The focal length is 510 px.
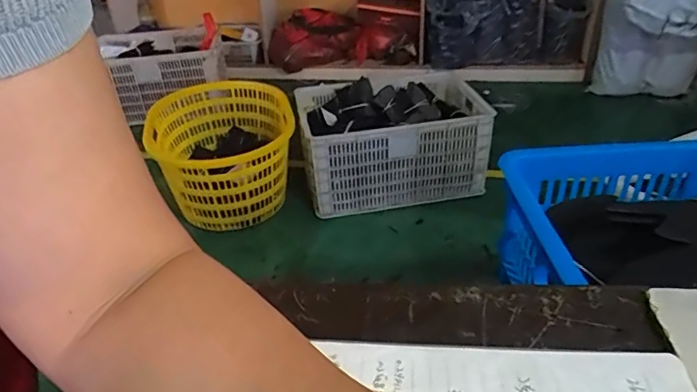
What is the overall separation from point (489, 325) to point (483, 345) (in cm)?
1.9

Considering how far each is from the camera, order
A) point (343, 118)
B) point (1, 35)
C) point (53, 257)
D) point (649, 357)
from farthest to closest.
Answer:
point (343, 118) > point (649, 357) > point (53, 257) > point (1, 35)

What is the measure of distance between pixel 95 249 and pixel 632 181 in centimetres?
122.4

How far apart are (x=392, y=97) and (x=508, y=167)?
3.989 feet

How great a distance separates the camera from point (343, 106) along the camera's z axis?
194.7cm

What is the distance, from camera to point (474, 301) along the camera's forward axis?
322mm

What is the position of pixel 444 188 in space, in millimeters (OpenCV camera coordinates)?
(331, -26, 1773)

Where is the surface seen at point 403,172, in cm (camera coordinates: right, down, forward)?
(18.2, -7.9, 170.1)

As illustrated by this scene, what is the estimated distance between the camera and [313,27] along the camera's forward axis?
2818mm

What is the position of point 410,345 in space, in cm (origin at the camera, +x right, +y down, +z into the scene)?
(3.5, 8.4, 28.8)

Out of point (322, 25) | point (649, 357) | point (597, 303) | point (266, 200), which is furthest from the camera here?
point (322, 25)

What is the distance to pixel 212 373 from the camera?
0.653 feet

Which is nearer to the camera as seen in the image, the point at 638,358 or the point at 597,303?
the point at 638,358

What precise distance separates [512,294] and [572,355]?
56 mm

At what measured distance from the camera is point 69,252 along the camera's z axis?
0.701 ft

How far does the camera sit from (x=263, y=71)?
2.845 meters

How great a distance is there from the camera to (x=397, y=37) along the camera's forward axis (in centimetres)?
281.3

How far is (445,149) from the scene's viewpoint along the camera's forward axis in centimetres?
170.9

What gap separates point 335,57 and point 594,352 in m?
2.712

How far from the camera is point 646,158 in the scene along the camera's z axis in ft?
2.247

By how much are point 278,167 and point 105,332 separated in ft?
4.952

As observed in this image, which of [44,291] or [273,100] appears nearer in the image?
[44,291]

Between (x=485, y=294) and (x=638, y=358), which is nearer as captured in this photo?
(x=638, y=358)
